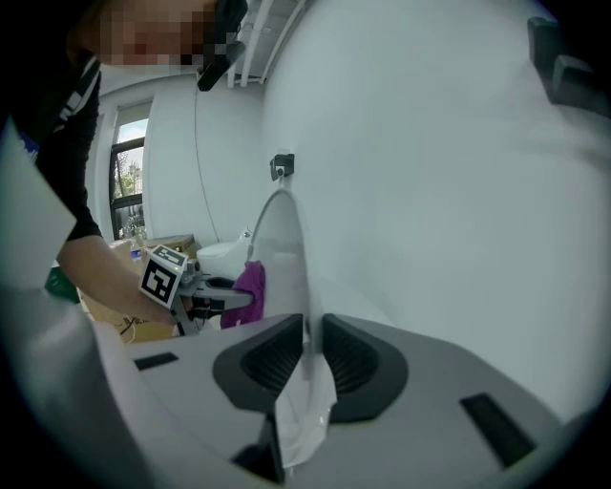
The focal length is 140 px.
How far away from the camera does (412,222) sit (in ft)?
0.86

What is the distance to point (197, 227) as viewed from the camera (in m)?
1.48

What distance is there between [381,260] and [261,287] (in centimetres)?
29.4

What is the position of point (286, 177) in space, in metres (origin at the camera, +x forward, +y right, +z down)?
(0.878, -0.149, -0.435)

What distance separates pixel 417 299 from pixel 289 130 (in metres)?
1.04

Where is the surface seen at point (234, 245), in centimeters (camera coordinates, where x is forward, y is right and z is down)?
(117.3, -66.1, 1.6)

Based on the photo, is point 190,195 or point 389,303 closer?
point 389,303

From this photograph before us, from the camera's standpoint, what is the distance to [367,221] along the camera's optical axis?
1.235ft

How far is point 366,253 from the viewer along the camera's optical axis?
0.39 meters

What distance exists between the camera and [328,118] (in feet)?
1.44

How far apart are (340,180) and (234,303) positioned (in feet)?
1.48

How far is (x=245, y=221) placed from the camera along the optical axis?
1.71m

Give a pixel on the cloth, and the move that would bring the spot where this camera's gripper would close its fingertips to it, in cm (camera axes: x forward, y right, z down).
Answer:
(250,287), offset (13.2, -9.8, 2.3)

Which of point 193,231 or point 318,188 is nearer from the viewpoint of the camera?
point 318,188

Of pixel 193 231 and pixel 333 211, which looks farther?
pixel 193 231

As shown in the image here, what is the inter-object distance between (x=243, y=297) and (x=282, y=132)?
3.683ft

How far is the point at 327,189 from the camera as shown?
51.9 centimetres

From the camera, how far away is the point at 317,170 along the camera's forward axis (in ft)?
1.84
